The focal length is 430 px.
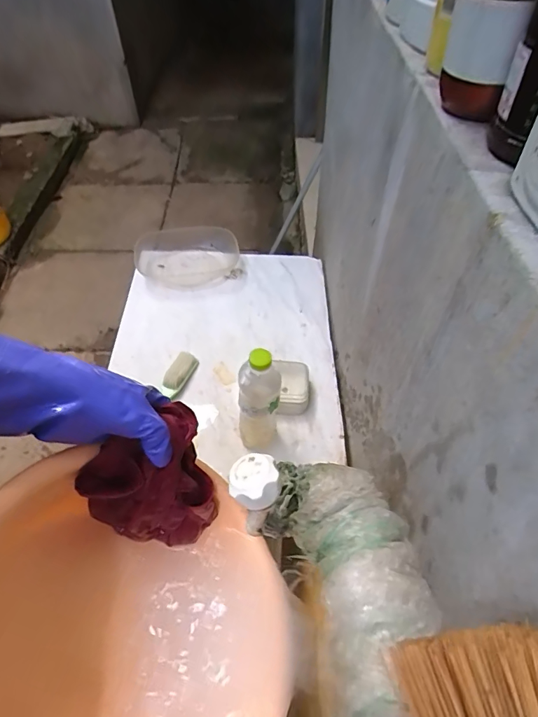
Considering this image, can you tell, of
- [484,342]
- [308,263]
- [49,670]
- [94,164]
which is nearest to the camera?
[484,342]

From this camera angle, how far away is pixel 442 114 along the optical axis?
343mm

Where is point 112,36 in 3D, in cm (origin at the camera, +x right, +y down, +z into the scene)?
(-70.8, -145.7, 192.6)

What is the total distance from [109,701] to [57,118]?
97.18 inches

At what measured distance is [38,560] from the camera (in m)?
0.437

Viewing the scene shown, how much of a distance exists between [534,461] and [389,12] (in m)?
0.548

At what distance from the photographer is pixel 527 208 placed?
25.1 cm

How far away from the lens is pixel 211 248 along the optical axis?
3.376ft

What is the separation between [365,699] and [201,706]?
0.837 ft

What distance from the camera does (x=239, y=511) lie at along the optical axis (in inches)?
20.54

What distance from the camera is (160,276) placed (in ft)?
3.194

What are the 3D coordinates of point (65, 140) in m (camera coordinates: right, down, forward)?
(-1.003, -1.076, 2.098)

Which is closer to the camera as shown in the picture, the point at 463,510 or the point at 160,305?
the point at 463,510

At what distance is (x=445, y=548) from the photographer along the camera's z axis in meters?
0.323

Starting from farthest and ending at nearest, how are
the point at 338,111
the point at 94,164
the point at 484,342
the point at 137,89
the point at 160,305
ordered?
the point at 137,89 → the point at 94,164 → the point at 160,305 → the point at 338,111 → the point at 484,342

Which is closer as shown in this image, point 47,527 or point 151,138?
point 47,527

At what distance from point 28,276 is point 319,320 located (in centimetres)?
121.6

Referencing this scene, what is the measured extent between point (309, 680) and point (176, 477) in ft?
1.057

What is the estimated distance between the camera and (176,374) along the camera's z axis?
781 mm

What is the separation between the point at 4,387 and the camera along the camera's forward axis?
33.3 cm

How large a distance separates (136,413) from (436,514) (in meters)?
0.268

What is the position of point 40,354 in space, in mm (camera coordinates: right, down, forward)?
(-188, -3, 349)
